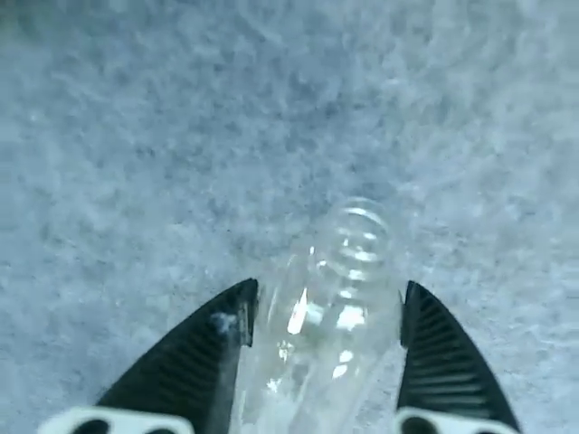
i need the depth for point (440, 80)
A) 28.3cm B) 9.9cm C) 16.7cm
B
i need the depth for point (417, 261)
A) 12.8cm B) 26.1cm
A
i need the depth for point (120, 248)
A) 23.1cm B) 14.0cm
B
i need the depth for point (359, 99)
A) 10.3cm B) 78.9cm C) 20.3cm D) 40.0cm
A
